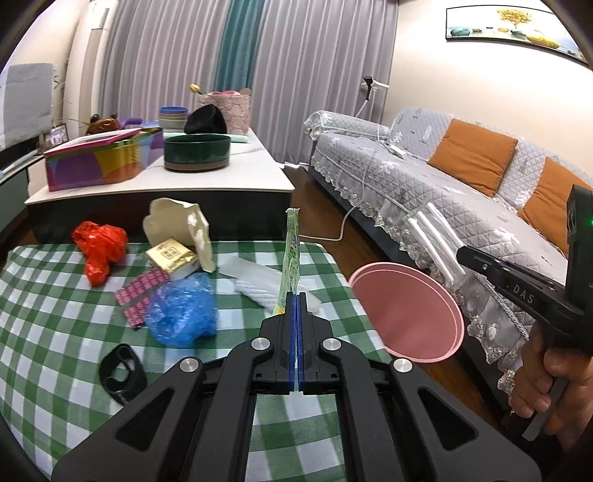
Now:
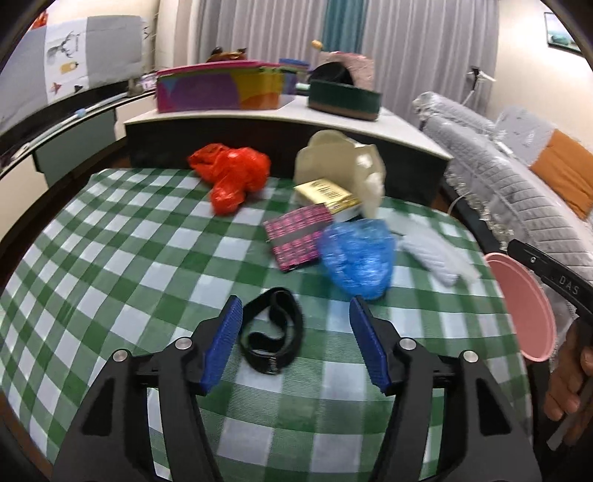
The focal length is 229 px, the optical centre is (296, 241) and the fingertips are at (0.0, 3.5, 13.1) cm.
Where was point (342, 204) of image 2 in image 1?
[179, 263]
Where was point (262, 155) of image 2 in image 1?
[117, 229]
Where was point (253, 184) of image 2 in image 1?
[113, 256]
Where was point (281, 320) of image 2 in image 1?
[128, 367]
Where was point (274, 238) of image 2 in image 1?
[123, 304]
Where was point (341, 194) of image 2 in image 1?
[180, 252]
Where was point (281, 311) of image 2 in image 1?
[125, 362]
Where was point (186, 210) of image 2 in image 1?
[73, 284]
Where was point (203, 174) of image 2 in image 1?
[82, 249]
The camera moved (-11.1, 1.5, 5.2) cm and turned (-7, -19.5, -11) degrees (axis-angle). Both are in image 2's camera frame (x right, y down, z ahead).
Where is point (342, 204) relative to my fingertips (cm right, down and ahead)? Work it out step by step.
Match in image 1: (179, 263)
Lens distortion: too large to triangulate
Estimated depth ≈ 26.6 cm
Right of the camera ≈ 5.5 cm
Down from the camera ≈ -4.4 cm
From the fingertips = (right, down, depth) - fingertips = (5.5, -4.4, 26.6) - (0.0, 3.5, 13.1) = (5.5, -7.9, 13.5) cm
Between the fingers? no
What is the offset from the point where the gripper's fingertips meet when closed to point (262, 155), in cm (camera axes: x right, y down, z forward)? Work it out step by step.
Match in image 1: (117, 229)
Lens distortion: too large to triangulate
Estimated depth ≈ 27.8 cm
Right of the camera ≈ -4.4 cm
Down from the camera ≈ -11.1 cm
From the fingertips = (right, down, depth) - fingertips = (-4.4, -11.1, 27.8) - (0.0, 3.5, 13.1) = (-4.4, -14.6, 14.7) cm
Between the fingers? no
